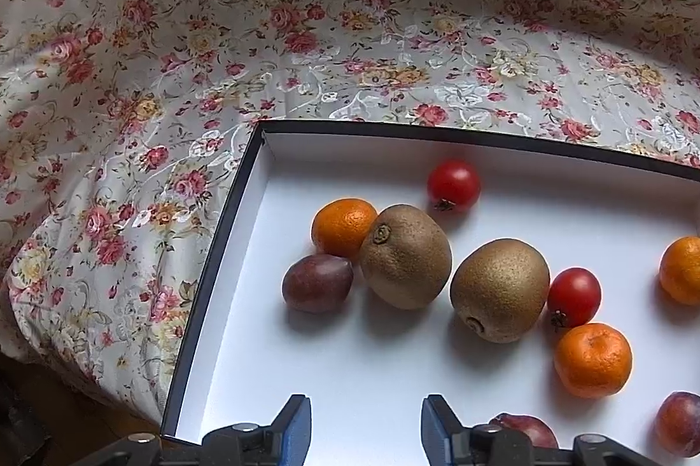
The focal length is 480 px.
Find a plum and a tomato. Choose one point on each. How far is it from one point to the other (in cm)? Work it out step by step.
Plum: at (318, 281), depth ≈ 25.6 cm
Tomato: at (452, 186), depth ≈ 27.5 cm
Gap across the image ≈ 9.6 cm
Depth gap = 27.5 - 25.6 = 1.9 cm
Distance = √(gap across the image² + depth gap²) = √(9.6² + 1.9²) = 9.8 cm
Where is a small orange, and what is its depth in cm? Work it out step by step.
Pixel: (343, 224)
Opposite edges: (326, 253), (355, 198)
Span in pixels = √((355 - 326)² + (253 - 198)²) = 62 px
True span ≈ 3.6 cm
Distance from the camera = focal length · true span / span in pixels = 480 · 3.6 / 62 = 27.9 cm
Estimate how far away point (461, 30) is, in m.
0.382
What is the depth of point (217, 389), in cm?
26.6
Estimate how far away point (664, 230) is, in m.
0.276
